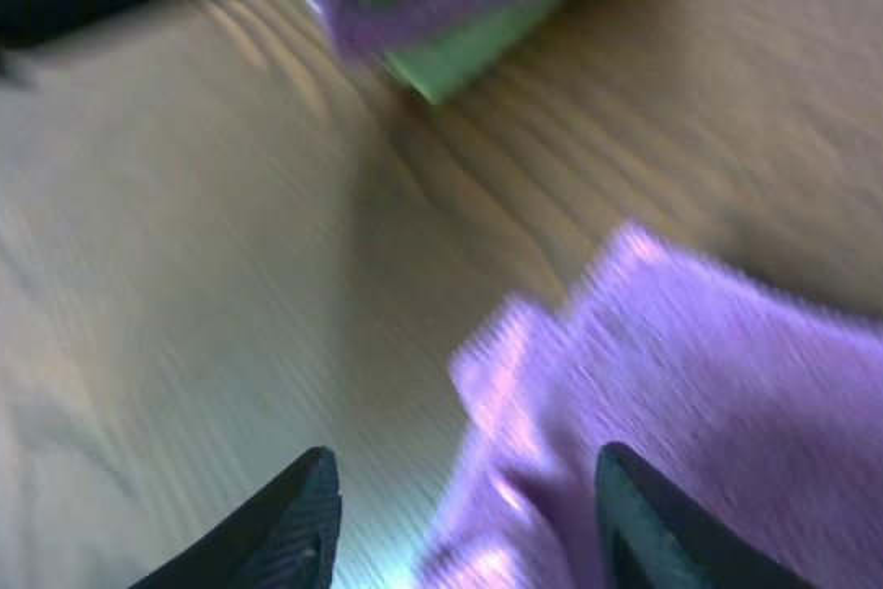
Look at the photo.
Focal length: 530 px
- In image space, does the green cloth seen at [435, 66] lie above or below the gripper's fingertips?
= above
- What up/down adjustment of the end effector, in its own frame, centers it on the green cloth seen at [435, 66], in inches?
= 2.6 up
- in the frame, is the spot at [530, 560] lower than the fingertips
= yes
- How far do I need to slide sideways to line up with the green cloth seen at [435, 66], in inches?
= 0.4 left
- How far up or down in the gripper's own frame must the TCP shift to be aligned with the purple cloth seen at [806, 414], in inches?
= 0.9 down
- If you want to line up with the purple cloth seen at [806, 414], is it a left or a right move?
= right
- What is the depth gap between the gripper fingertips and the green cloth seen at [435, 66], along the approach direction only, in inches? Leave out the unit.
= 6.6
